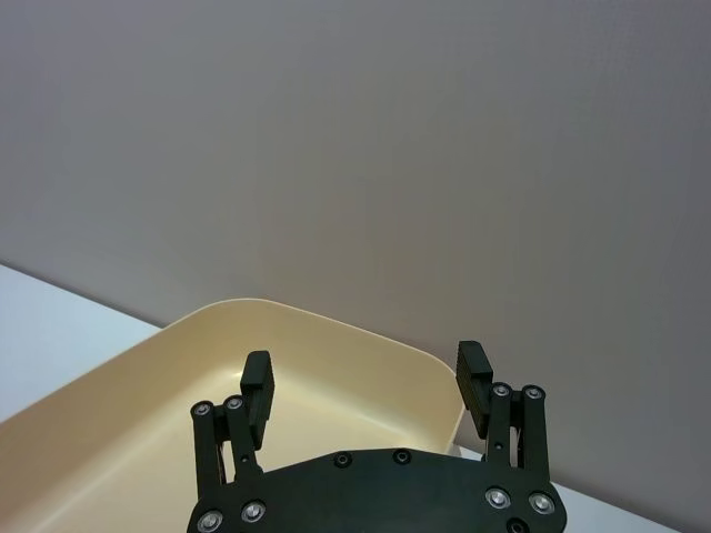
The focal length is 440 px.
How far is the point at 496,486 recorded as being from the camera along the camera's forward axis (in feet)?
0.374

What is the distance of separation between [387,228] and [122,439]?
258mm

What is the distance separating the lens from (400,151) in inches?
11.43

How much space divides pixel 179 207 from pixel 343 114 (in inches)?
7.59

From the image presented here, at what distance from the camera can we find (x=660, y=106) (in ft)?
0.728

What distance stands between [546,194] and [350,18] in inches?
6.36

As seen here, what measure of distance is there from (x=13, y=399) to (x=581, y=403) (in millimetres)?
473

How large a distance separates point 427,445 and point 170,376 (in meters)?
0.221

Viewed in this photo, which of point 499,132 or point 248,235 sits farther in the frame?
point 248,235

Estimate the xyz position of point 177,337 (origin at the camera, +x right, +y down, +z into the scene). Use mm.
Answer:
(-153, 60, 368)

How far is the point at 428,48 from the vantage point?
25.6cm

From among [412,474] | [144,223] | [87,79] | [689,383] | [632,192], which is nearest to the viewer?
[412,474]

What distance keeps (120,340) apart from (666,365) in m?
0.488

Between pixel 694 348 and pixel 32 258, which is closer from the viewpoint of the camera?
pixel 694 348

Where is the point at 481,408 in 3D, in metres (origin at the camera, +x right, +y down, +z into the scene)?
(0.044, 0.050, 0.154)

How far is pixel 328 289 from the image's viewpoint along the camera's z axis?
367 millimetres

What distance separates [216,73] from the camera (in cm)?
32.5

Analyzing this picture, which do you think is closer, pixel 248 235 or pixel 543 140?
pixel 543 140

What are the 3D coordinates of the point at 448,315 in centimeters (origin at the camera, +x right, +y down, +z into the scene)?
(6.8, 3.7, 32.8)

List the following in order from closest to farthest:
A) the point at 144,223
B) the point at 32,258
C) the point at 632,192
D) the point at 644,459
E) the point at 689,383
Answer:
the point at 632,192
the point at 689,383
the point at 644,459
the point at 144,223
the point at 32,258

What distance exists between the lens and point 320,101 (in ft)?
0.983

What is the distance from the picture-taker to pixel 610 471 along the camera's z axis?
1.049 ft

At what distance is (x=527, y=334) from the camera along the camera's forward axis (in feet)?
1.006
